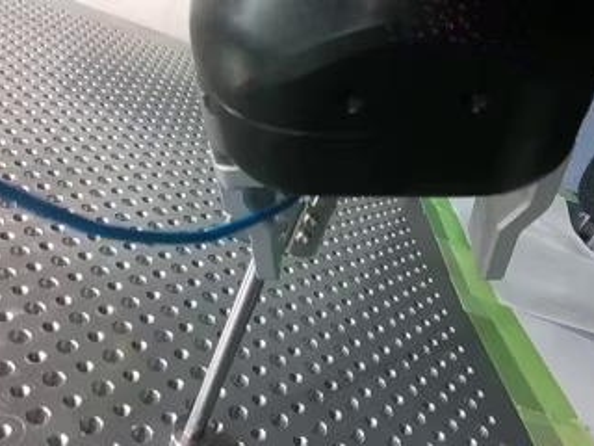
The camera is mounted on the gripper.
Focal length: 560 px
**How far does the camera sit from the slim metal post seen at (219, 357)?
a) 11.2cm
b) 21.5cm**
b

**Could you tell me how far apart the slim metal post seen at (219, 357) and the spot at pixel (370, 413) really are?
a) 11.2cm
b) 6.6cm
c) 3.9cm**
a

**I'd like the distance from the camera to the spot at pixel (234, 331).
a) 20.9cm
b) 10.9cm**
a

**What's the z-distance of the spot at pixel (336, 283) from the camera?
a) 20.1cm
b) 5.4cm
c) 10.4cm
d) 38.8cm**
d

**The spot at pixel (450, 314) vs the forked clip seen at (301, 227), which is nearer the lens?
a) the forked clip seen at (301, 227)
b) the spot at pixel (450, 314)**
a

